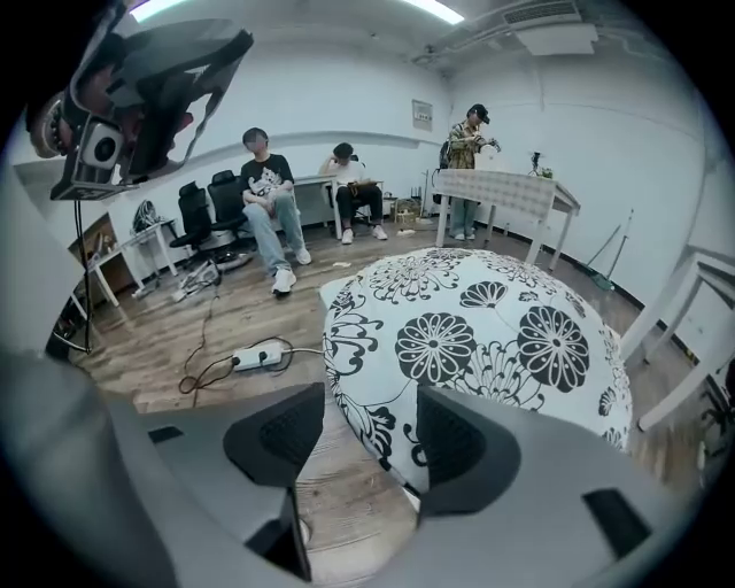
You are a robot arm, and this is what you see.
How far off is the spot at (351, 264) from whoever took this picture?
approximately 1.41 m

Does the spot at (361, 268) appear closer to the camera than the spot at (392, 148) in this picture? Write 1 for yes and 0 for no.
1

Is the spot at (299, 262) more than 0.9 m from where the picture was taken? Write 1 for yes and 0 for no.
1

